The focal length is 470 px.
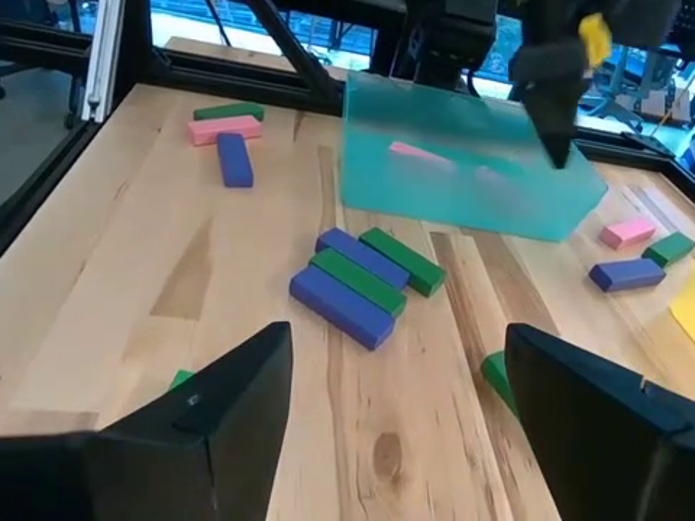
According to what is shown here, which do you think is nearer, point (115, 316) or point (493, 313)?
point (115, 316)

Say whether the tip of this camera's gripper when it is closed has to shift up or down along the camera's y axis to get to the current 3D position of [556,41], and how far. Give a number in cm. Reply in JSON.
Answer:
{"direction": "up", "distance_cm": 17.3}

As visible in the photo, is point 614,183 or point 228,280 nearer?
point 228,280

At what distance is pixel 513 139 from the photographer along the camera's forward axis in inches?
22.74

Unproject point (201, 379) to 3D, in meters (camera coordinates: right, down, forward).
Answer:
(-0.023, 0.019, 0.076)

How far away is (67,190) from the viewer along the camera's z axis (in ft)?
1.25

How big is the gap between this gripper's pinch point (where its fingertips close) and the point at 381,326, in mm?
209

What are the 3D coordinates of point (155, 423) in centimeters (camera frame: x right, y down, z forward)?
(-2.5, 2.1, 6.2)

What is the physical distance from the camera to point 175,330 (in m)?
0.30

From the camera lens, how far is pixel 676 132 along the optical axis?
3398mm

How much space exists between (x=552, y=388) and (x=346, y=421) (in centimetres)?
20.2

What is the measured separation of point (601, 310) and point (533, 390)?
1.169 ft

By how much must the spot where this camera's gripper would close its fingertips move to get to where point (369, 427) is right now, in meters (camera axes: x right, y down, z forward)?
(-0.002, 0.078, 0.162)

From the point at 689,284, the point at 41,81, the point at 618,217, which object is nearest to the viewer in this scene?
the point at 689,284

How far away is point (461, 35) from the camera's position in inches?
20.55

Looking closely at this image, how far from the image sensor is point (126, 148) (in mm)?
444

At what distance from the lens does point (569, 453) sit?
7.9cm

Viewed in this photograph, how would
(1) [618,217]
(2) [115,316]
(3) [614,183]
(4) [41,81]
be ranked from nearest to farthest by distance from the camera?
(2) [115,316], (1) [618,217], (3) [614,183], (4) [41,81]

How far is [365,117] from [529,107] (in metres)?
0.23

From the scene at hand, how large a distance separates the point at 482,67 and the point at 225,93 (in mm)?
331

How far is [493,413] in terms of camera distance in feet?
0.96

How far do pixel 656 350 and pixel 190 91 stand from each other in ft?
1.80

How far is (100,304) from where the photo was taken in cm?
30.2

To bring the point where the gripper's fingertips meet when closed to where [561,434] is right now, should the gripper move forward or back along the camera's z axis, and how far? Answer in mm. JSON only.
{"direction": "back", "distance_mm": 26}

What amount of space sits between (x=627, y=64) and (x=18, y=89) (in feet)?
11.49

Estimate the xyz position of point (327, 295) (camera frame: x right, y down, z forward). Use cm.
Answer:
(-1.3, 2.5, 32.7)
